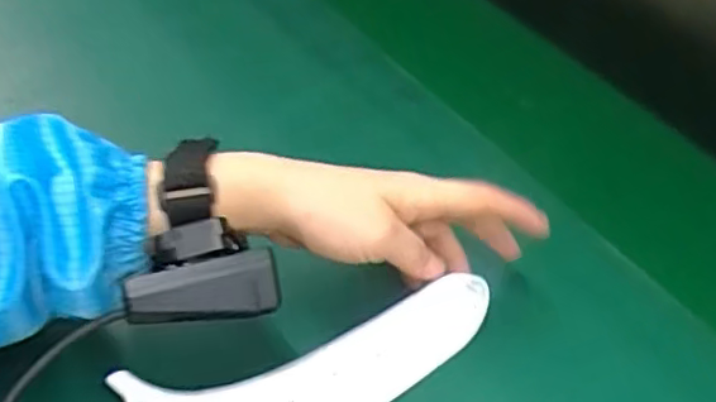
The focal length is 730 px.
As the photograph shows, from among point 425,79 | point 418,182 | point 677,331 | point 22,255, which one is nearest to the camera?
point 22,255

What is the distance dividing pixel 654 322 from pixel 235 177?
268mm

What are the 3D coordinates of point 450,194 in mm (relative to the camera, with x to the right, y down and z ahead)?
(49, -4, 383)

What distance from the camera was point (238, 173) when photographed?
0.372 m

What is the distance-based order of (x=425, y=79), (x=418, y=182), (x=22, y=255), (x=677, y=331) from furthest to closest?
(x=425, y=79) → (x=677, y=331) → (x=418, y=182) → (x=22, y=255)

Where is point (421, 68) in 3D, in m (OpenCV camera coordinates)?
(0.051, -0.105, 0.576)

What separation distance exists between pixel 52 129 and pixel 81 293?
3.28 inches

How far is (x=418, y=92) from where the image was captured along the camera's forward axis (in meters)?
0.575

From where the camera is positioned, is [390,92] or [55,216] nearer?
[55,216]

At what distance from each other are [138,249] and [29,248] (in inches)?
1.84

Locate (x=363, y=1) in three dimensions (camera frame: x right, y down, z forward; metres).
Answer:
(0.005, -0.171, 0.625)

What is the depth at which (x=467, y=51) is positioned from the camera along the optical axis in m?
0.571

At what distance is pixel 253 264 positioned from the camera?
35.2cm

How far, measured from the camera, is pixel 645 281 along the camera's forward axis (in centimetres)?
45.9

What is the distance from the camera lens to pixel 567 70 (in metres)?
0.554

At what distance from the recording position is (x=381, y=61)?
0.591 metres

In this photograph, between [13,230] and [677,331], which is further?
[677,331]

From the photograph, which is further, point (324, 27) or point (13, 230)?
point (324, 27)

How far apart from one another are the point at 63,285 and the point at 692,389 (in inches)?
13.33

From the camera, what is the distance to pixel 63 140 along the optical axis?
359 mm

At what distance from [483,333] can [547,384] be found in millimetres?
47

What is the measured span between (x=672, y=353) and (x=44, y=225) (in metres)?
0.347

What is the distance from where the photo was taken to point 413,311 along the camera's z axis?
404mm
